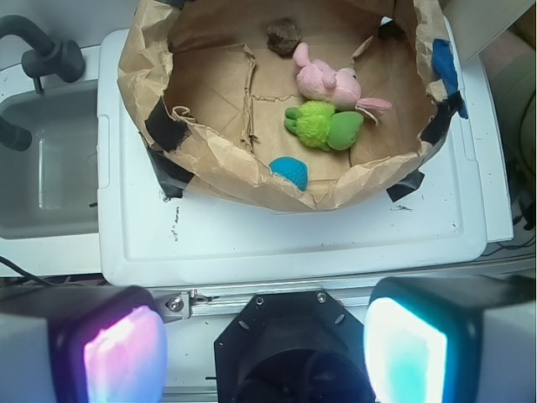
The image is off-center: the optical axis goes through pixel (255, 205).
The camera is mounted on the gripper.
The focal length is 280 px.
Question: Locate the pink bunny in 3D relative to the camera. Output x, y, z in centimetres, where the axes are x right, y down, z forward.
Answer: 6.2, -11.3, 25.3

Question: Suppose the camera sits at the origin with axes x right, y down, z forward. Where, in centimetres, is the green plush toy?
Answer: 6.5, -7.1, 25.6

